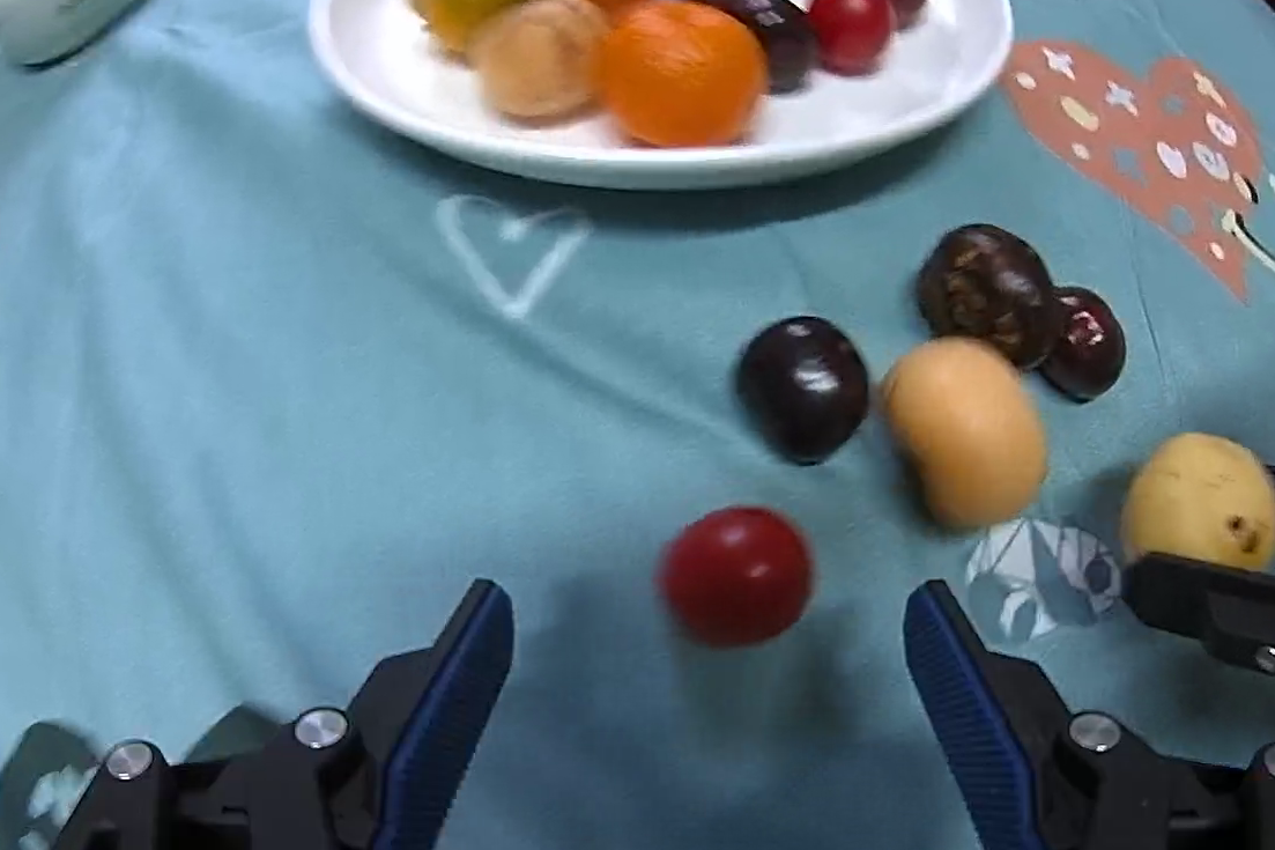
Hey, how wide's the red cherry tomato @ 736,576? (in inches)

1.2 inches

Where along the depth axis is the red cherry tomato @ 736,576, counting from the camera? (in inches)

5.3 inches

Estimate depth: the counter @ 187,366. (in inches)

6.6 inches

